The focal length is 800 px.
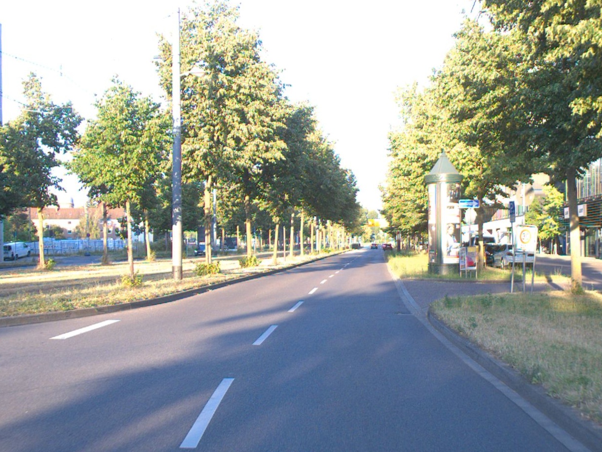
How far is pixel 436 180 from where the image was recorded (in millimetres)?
35728

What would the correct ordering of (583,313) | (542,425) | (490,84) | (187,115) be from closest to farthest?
1. (542,425)
2. (583,313)
3. (490,84)
4. (187,115)

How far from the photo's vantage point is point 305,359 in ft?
34.4

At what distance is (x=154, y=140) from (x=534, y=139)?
1008cm

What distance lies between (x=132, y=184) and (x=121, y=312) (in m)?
6.53

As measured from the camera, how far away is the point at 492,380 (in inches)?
347

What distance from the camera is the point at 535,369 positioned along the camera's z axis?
8.00 metres

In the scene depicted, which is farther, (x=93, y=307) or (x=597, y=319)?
(x=93, y=307)

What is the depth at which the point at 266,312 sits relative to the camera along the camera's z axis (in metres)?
17.5

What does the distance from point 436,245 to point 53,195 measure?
21.2 m

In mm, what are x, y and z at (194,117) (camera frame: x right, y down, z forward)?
(-4183, -4042, 31475)

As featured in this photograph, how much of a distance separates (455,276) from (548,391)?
959 inches

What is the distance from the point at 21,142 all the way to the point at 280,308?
2788 cm

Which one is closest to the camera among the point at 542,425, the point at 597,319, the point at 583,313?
the point at 542,425

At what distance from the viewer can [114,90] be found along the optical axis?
22995mm

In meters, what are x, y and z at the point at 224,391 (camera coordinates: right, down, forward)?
(-0.77, 1.60, 8.08)

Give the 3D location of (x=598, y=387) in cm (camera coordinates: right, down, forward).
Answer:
(264, 136, 697)

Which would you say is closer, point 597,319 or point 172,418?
point 172,418

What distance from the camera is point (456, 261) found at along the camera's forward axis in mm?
35649

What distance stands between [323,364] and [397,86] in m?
33.9

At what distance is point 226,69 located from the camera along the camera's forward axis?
3112cm

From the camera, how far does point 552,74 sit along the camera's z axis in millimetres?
19756

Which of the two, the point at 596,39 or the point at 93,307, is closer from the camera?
the point at 596,39
